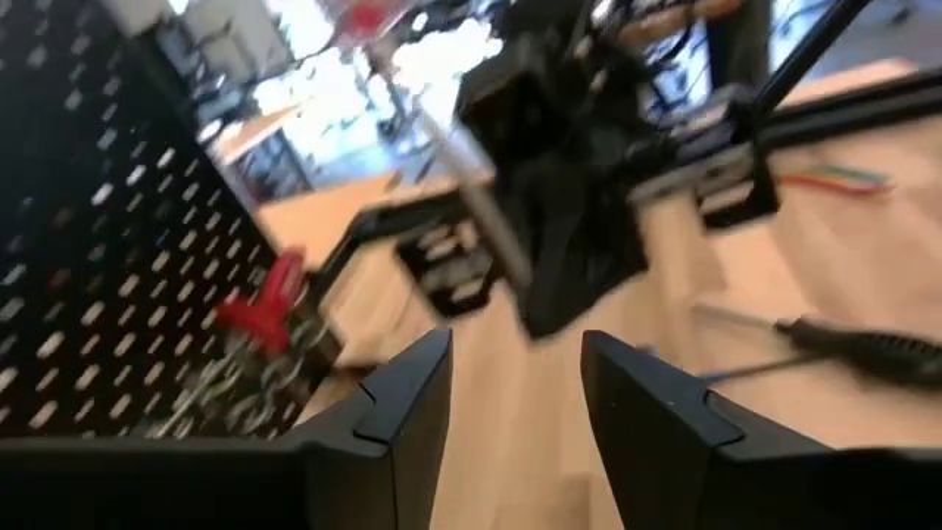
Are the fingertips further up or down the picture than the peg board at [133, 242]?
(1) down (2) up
1
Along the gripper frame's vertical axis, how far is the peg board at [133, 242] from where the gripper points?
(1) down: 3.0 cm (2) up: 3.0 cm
1
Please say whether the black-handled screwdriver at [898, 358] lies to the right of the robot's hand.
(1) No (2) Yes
2
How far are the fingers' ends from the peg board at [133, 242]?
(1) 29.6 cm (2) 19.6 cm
1
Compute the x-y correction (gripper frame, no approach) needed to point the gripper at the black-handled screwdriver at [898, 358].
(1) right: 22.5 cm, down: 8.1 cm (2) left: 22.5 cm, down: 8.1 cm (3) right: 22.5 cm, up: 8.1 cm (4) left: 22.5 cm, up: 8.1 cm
1
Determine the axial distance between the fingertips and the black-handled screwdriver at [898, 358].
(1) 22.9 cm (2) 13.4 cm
2
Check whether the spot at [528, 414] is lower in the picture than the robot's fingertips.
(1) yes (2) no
1
